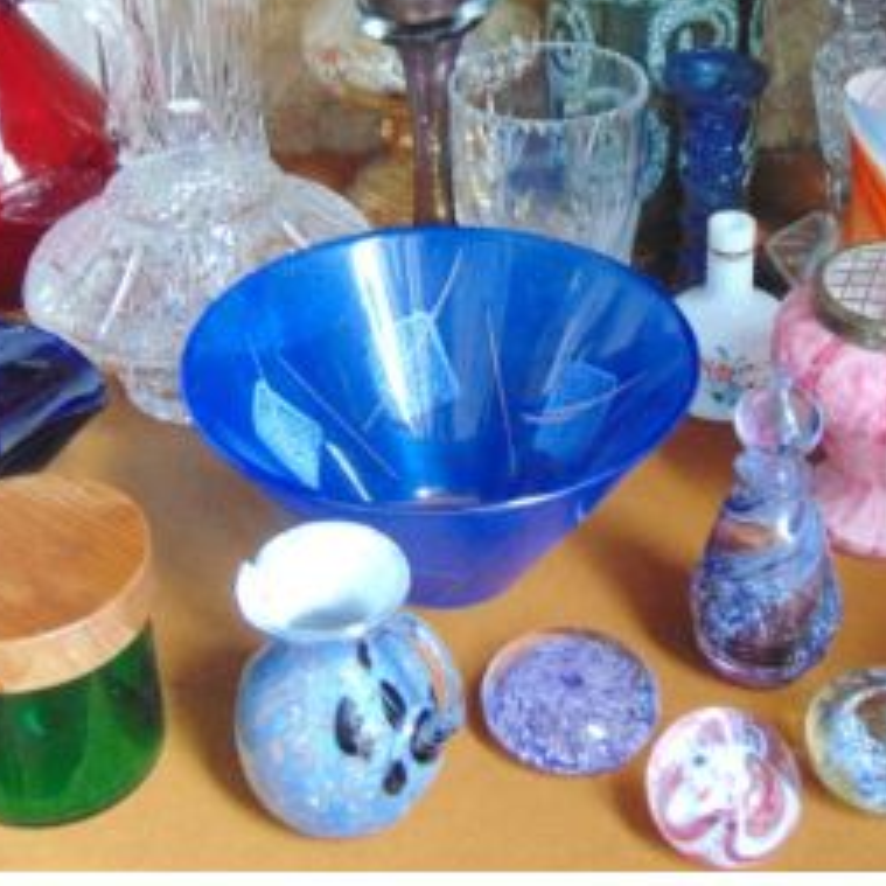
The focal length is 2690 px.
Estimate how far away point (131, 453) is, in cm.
126.4
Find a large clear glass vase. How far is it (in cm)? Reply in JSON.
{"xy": [173, 78], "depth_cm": 133.5}
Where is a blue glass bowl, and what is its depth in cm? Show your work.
Location: (443, 390)
Edges: (183, 383), (688, 397)
Size in the image = √((688 - 183)² + (397 - 383)²) = 505 px
True size ≈ 23.3 cm
Depth = focal length × true size / size in the image = 2690 × 23.3 / 505 = 124.1 cm
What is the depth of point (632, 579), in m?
1.189
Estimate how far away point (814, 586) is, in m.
1.131
